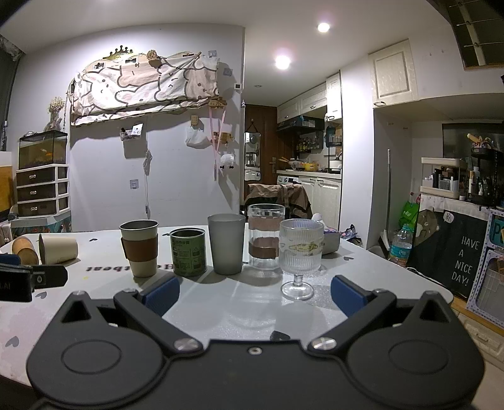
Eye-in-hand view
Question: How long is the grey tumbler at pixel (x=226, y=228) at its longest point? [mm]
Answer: ~124 mm

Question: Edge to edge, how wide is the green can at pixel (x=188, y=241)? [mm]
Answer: ~68 mm

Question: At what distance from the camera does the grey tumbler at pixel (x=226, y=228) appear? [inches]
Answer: ~17 in

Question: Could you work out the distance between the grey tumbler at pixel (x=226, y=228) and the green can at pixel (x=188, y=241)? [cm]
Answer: ~8 cm

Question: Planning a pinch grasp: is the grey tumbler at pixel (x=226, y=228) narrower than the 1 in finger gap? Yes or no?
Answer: no

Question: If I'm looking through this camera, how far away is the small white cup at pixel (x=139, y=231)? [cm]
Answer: ~40 cm

